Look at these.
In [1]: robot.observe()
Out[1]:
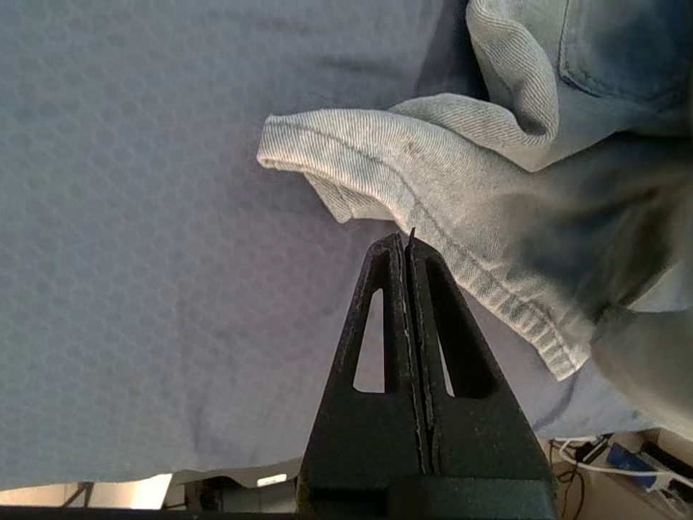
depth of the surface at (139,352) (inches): 8
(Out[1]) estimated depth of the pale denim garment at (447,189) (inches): 8
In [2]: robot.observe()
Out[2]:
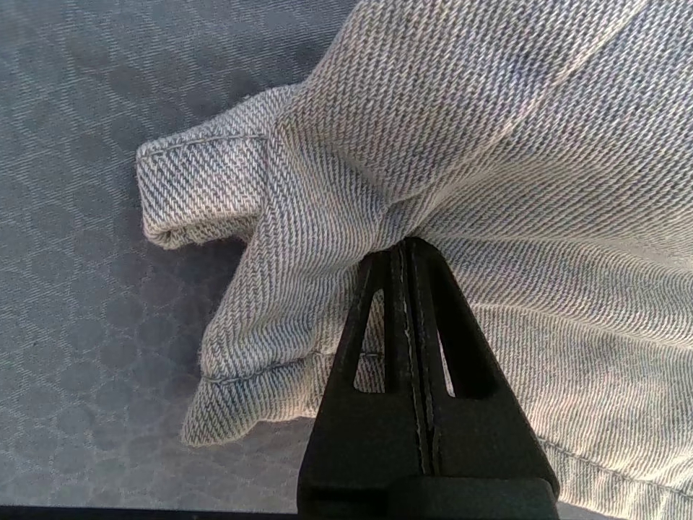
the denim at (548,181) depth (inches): 4
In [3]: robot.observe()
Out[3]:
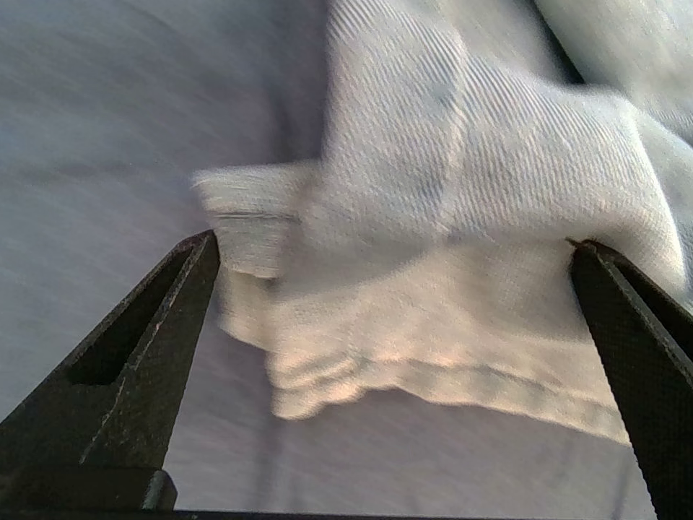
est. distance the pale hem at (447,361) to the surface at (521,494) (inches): 5
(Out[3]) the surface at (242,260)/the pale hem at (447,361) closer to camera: surface at (242,260)
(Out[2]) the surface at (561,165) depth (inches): 4
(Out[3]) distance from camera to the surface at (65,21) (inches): 5
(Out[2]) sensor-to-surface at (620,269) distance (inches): 5
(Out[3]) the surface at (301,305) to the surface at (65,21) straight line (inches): 4
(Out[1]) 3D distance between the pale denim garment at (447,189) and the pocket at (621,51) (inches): 5
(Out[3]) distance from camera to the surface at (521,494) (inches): 9
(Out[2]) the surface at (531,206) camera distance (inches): 4
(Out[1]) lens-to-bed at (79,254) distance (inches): 7
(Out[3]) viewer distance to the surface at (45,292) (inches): 5
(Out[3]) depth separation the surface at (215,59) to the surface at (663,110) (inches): 1
